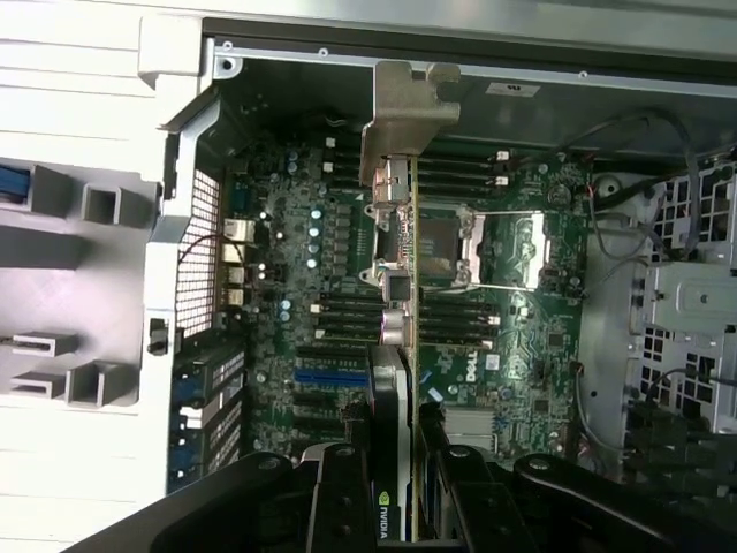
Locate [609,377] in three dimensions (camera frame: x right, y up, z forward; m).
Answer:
(0.218, -0.086, 0.405)

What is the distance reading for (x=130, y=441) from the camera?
405 millimetres

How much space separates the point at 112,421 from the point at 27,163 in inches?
9.09

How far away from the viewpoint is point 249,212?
0.38 meters

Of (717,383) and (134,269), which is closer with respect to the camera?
(717,383)

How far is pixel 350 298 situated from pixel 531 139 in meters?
0.20

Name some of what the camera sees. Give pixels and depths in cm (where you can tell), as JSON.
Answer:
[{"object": "motherboard", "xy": [518, 334], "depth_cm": 38.9}, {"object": "gpu", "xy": [393, 248]}]

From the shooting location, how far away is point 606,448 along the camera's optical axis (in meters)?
0.40

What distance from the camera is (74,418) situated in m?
0.41

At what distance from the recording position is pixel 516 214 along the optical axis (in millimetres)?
383

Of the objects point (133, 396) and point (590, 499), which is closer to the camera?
point (590, 499)

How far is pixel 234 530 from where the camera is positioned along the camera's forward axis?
0.294 ft

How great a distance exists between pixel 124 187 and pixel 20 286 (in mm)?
128

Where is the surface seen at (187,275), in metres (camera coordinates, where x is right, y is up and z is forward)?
(-0.112, 0.004, 0.282)

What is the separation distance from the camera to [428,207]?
0.39m

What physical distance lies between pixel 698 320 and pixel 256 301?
33.4 centimetres

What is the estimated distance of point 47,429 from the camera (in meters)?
0.41

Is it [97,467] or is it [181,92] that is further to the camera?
[97,467]
